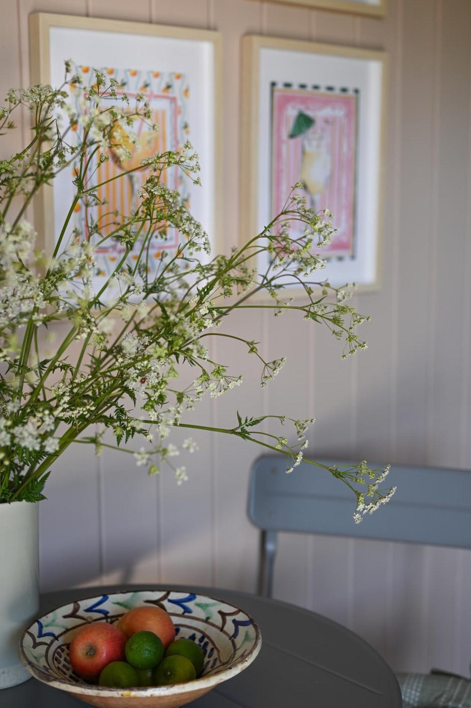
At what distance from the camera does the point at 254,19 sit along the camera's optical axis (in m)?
1.79

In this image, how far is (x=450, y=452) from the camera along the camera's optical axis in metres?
2.33

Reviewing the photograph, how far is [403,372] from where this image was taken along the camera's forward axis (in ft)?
7.18

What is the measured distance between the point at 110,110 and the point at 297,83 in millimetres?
873

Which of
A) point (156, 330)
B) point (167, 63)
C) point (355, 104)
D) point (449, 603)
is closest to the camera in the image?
point (156, 330)

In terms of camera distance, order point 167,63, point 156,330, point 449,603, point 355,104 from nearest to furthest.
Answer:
point 156,330 → point 167,63 → point 355,104 → point 449,603

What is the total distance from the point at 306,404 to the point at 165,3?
3.11ft

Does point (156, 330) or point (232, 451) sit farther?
point (232, 451)

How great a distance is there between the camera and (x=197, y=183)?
3.81 feet

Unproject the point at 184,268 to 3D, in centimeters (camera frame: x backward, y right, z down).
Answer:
(-167, -10, -17)

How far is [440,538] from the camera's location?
76.6 inches

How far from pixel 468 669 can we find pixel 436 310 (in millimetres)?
1070

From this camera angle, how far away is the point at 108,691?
1.07 metres

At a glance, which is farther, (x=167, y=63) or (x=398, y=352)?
(x=398, y=352)

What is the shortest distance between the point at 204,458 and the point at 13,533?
0.68 meters

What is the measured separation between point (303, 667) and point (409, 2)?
5.23ft

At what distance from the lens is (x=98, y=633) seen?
3.96 ft

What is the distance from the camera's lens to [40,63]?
149cm

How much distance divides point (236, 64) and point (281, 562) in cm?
118

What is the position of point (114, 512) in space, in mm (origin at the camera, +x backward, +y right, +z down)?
(-1739, -254, 333)

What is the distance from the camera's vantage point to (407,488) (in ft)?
6.36

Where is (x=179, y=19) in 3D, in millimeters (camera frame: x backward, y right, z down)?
(-1681, -114, -681)
